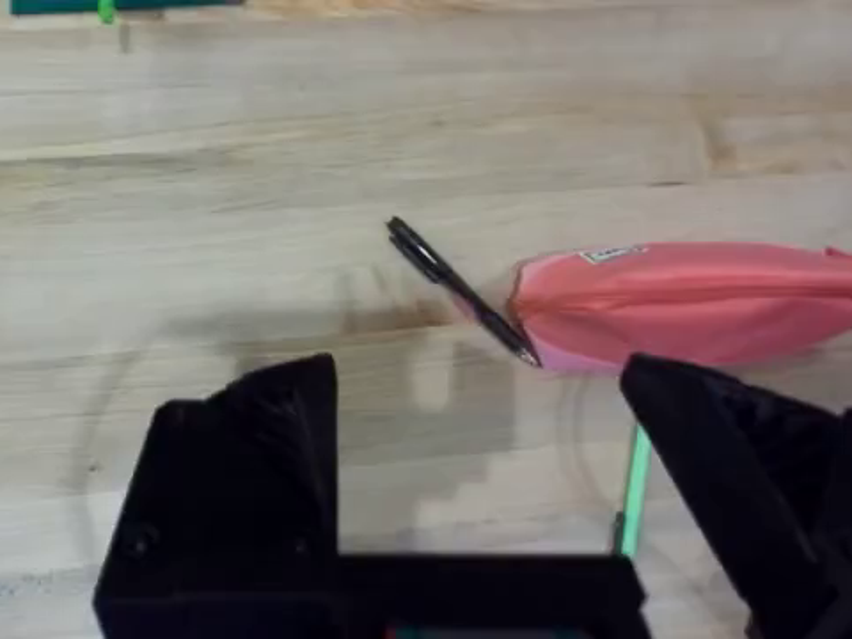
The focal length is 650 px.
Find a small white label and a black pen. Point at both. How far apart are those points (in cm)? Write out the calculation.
Small white label: at (597, 256), depth ~ 42.5 cm
Black pen: at (419, 254), depth ~ 44.9 cm
Offset in the image plane ~ 11.3 cm
Depth offset = 44.9 - 42.5 = 2.4 cm
Straight-line distance = sqrt(offset in the image plane**2 + depth offset**2) = sqrt(11.3**2 + 2.4**2) = 11.6 cm
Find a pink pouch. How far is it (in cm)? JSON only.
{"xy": [703, 302], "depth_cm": 38.4}
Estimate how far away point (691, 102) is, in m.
0.482
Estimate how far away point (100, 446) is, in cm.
43.3
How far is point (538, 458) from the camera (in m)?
0.454
